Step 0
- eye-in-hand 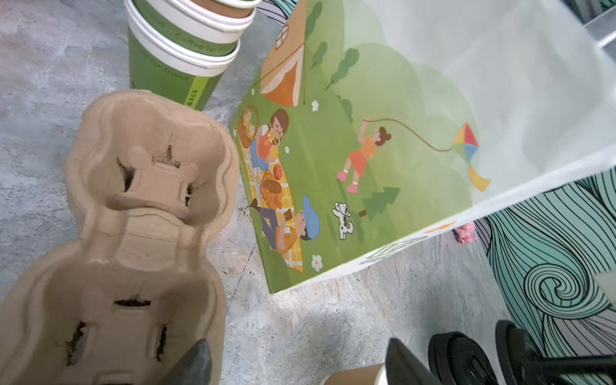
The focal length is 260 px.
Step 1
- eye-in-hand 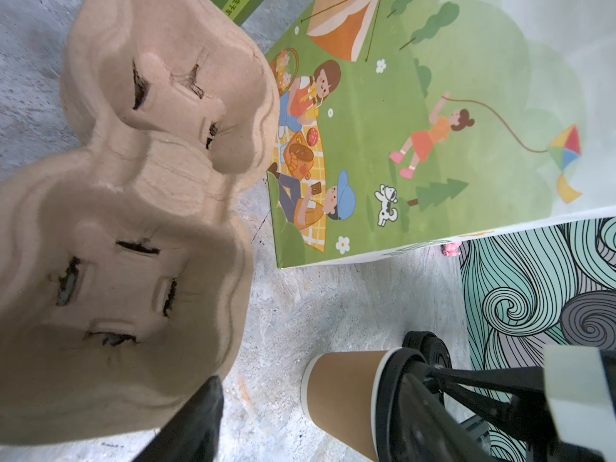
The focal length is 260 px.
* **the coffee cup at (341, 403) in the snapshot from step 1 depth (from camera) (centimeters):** 20.8
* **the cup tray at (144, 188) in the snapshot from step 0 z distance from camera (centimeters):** 20.2
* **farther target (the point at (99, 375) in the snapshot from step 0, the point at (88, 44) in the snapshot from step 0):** point at (88, 44) in the snapshot from step 0
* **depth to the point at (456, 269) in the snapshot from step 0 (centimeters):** 53.1
